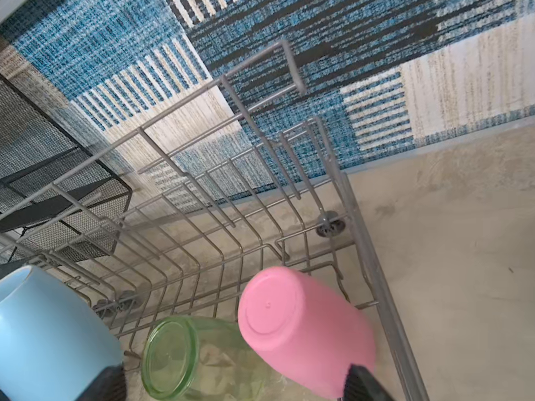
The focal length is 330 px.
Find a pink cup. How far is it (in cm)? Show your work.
Location: (310, 334)
Edges: (276, 369), (337, 293)
Apparent span = √((337 - 276)² + (369 - 293)²) = 97 px
Physical span ≈ 7.1 cm
Depth = focal length · physical span / apparent span = 330 · 7.1 / 97 = 24.2 cm
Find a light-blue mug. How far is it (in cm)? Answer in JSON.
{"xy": [37, 338], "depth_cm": 24.1}
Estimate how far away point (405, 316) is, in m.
0.328
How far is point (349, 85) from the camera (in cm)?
41.6
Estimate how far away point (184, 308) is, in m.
0.482
